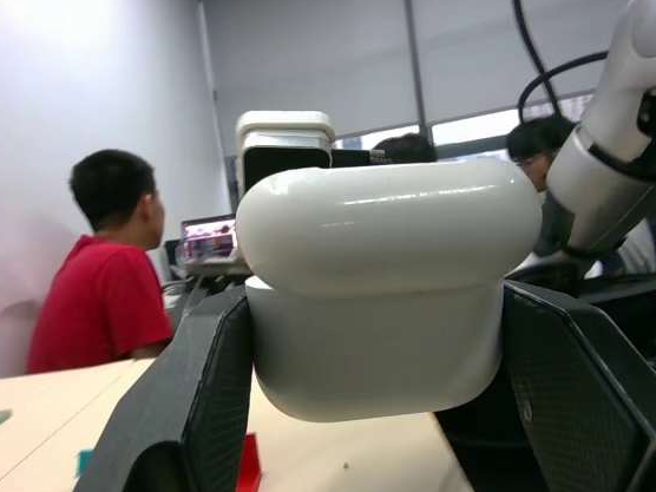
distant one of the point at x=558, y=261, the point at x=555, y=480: The point at x=558, y=261.
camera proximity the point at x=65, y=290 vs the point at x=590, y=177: The point at x=590, y=177.
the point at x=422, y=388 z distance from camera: 91 mm.
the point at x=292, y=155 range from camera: 194 mm.
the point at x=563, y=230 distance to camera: 341 mm.
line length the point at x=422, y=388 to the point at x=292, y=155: 127 mm.
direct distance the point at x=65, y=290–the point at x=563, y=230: 942 mm.
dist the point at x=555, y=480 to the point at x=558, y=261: 318 mm.
